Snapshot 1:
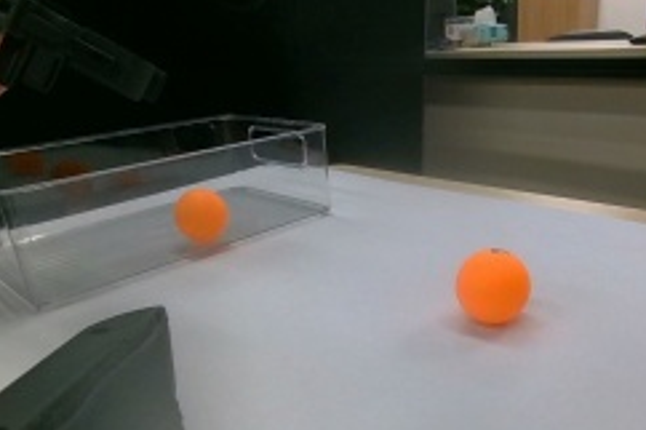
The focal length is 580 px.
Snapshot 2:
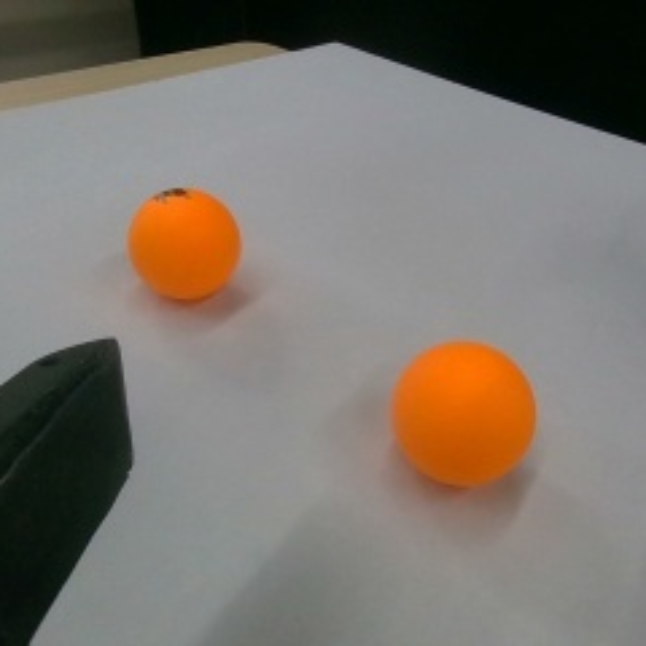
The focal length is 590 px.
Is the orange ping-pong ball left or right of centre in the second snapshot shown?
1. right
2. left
1

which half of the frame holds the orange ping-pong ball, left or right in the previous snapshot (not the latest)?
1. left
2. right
2

